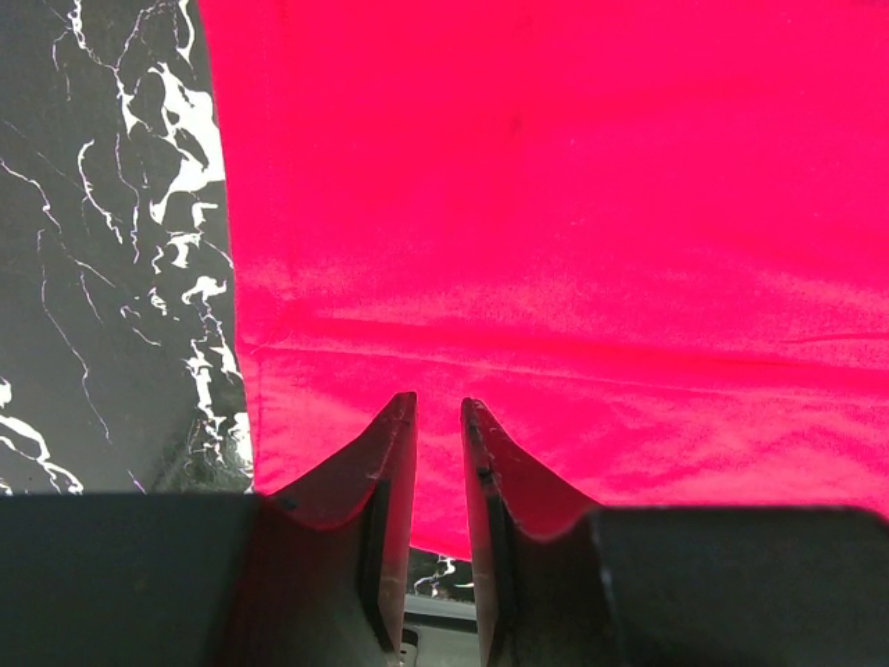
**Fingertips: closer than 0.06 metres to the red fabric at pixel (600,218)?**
No.

